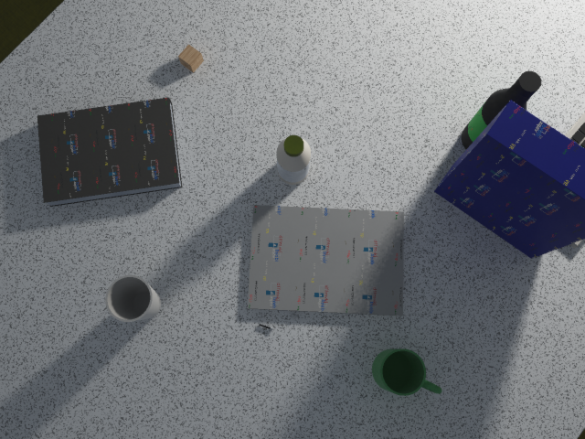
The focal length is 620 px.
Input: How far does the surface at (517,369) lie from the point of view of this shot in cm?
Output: 98.3 cm.
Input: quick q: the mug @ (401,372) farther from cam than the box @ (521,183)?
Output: Yep.
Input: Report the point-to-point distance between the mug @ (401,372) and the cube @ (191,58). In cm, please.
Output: 62.1 cm.
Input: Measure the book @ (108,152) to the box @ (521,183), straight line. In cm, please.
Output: 63.8 cm.
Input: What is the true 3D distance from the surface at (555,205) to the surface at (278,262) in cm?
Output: 42.2 cm.
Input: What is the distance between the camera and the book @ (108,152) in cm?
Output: 102.2 cm.
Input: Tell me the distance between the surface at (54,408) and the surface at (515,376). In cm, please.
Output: 72.2 cm.
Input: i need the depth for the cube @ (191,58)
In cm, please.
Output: 105.7 cm.
